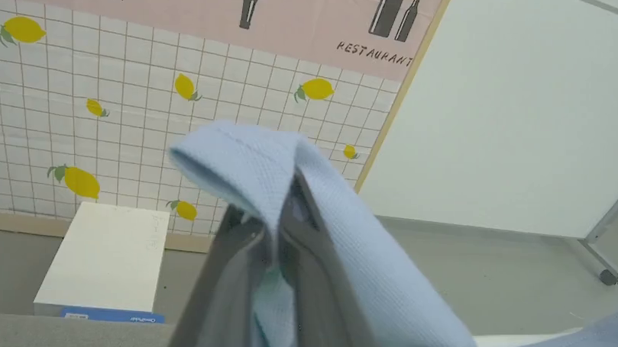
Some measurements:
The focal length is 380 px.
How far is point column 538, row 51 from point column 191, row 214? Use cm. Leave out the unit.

104.4

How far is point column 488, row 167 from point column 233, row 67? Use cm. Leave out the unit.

95.0

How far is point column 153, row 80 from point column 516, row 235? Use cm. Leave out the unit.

157.1

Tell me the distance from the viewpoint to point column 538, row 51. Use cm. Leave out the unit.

108.1

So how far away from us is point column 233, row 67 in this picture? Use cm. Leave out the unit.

74.7

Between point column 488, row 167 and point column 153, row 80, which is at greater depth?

point column 488, row 167

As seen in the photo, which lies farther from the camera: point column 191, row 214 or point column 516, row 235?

point column 516, row 235

